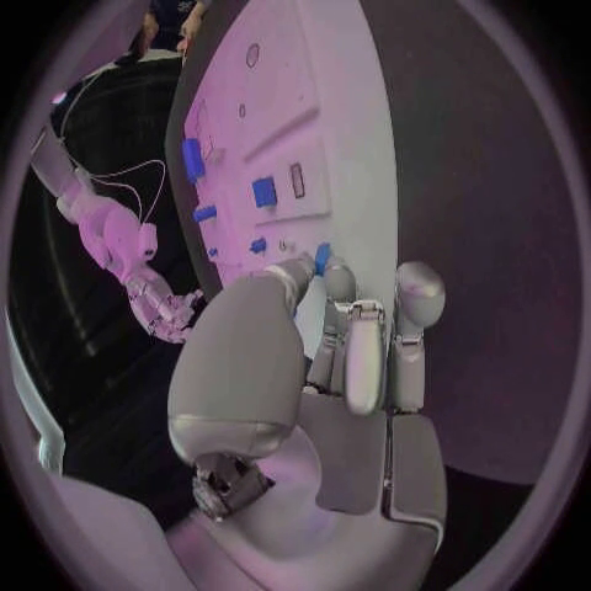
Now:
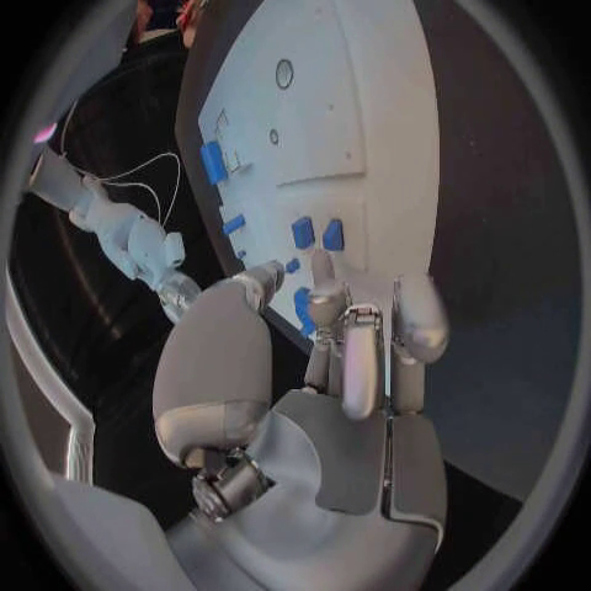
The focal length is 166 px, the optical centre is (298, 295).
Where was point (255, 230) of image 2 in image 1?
[225, 219]
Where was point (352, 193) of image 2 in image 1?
[309, 135]
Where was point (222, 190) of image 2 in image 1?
[199, 188]
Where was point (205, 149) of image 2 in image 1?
[185, 144]
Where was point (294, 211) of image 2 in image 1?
[258, 176]
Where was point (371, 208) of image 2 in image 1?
[327, 142]
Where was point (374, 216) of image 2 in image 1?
[331, 148]
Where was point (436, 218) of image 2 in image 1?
[392, 127]
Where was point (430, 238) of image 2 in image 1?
[390, 148]
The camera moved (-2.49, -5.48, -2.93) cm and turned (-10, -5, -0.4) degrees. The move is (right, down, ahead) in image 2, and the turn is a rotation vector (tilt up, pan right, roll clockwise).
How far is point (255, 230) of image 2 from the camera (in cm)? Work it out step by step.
Match in image 1: (225, 219)
Lens distortion: too large to triangulate
Depth by eye ~ 26.0 cm
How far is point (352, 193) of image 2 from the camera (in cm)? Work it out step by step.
Match in image 1: (309, 135)
Lens distortion: too large to triangulate
Depth by eye ~ 11.8 cm
